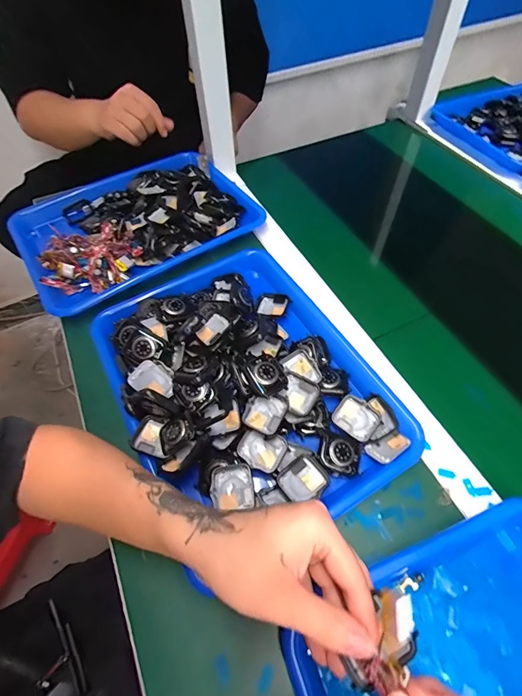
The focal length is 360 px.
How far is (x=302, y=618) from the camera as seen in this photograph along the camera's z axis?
0.211 m

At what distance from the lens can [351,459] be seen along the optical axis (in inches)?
13.57

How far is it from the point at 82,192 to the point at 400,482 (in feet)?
2.090

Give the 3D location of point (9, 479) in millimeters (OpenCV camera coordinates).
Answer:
(-212, 110, 304)

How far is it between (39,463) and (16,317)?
125.7 cm

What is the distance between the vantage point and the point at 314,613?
0.695 ft

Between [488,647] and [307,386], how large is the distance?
0.245m

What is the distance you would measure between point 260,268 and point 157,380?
212 mm

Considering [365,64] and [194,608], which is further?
[365,64]

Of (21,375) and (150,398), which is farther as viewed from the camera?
(21,375)

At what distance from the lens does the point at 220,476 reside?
33.4cm

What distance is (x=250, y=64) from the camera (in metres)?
0.712

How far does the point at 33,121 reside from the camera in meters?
0.709

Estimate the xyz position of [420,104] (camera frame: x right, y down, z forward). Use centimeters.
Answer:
(31.2, -47.5, 67.5)

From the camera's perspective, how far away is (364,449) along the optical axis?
0.358 metres

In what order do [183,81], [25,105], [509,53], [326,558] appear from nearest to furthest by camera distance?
[326,558], [25,105], [183,81], [509,53]

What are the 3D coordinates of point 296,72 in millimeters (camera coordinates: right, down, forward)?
(105, -805, 1013)

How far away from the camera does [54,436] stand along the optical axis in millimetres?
327

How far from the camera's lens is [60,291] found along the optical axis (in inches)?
18.81

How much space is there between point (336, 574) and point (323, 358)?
0.720 feet

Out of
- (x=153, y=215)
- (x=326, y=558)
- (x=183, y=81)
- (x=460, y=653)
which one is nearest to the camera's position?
(x=326, y=558)

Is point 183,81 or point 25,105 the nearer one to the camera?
point 25,105

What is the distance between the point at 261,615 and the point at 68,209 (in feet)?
2.017
